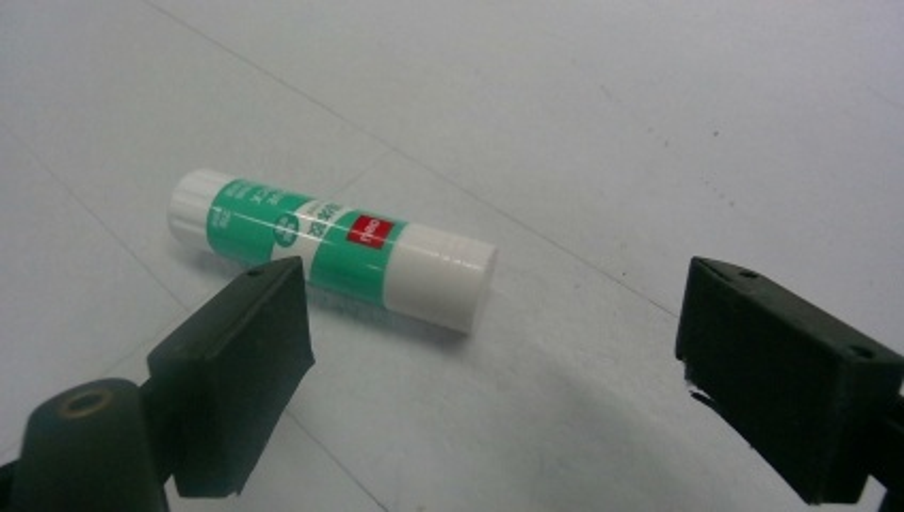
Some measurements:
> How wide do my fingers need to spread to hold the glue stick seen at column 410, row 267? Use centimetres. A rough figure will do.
2 cm
